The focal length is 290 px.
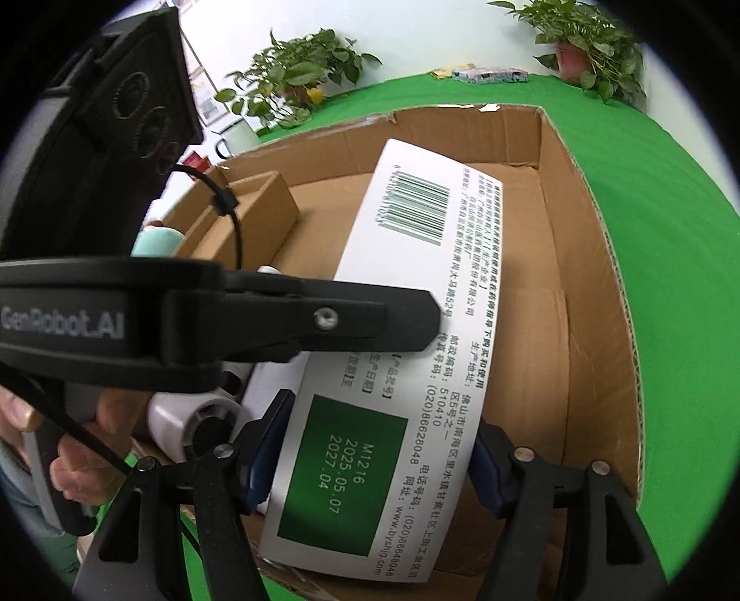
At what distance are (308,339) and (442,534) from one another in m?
0.088

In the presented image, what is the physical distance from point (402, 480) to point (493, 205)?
13.5 cm

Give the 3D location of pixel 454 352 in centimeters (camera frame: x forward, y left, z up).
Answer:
(10.5, -3.1, -1.3)

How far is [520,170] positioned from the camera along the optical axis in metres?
0.242

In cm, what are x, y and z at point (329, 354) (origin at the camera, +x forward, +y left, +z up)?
(9.8, 1.5, -1.3)

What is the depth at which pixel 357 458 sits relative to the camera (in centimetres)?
8.8

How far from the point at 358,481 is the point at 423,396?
38mm

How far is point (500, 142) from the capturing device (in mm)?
227

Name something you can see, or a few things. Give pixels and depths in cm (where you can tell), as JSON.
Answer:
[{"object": "smaller cardboard box", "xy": [259, 208], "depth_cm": 23.9}, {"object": "green table", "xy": [670, 222]}, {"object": "mint cup", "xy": [157, 241], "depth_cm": 22.0}]

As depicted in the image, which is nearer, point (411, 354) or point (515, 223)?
point (411, 354)

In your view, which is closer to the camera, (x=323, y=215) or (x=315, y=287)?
(x=315, y=287)

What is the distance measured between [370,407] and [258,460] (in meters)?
0.042

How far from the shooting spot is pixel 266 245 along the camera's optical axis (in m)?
0.259

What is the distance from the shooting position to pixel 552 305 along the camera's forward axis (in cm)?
16.2

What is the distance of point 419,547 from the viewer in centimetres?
8.1

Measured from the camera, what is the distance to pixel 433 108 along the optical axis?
0.730 ft

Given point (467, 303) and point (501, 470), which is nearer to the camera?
point (501, 470)

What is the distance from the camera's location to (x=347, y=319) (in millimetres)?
82
